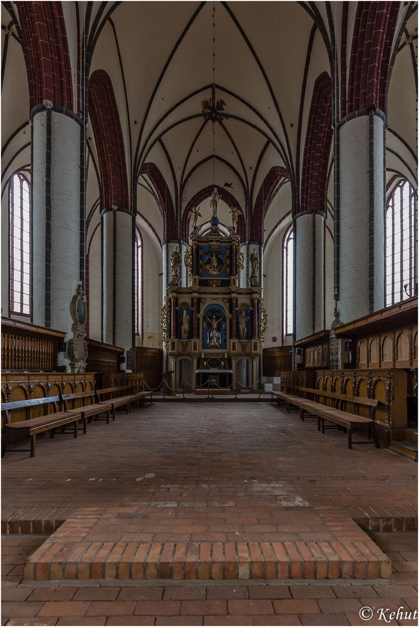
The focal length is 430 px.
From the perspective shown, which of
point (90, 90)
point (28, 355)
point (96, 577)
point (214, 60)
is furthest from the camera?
point (214, 60)

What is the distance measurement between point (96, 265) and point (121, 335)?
1258cm

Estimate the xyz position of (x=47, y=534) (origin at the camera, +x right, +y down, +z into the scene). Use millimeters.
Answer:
(-1145, 1568, 3020)

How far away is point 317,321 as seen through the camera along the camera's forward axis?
17875 mm

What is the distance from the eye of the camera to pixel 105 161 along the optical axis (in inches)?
707

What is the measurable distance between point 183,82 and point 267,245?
44.9ft

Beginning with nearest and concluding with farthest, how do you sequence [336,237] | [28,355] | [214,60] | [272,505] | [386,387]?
1. [272,505]
2. [386,387]
3. [28,355]
4. [336,237]
5. [214,60]

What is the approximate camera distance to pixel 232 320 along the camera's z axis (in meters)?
19.9

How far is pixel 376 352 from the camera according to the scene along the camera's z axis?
9180 millimetres

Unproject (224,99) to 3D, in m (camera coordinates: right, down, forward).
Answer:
(0.74, -10.52, 20.92)

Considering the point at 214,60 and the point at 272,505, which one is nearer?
the point at 272,505

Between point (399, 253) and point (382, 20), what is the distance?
42.6 feet

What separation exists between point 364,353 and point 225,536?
8088 millimetres

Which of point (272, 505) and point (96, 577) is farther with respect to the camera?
point (272, 505)

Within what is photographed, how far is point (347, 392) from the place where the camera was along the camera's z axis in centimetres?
732

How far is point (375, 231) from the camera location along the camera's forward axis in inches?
446

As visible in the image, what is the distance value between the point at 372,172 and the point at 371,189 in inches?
18.0

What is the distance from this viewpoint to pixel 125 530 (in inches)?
110

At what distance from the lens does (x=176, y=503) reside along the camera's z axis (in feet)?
11.0

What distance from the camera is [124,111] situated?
58.0 feet

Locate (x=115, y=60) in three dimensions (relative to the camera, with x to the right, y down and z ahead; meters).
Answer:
(-3.56, -9.58, 16.09)

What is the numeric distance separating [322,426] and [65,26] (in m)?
11.9

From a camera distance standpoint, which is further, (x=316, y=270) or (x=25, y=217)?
(x=25, y=217)
